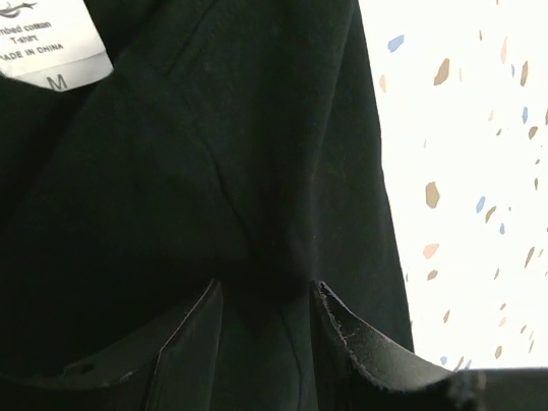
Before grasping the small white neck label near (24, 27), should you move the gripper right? No.
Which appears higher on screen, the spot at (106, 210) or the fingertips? The spot at (106, 210) is higher in the image.
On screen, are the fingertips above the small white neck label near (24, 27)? No.
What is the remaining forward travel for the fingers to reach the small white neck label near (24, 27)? Estimated 0.021 m.
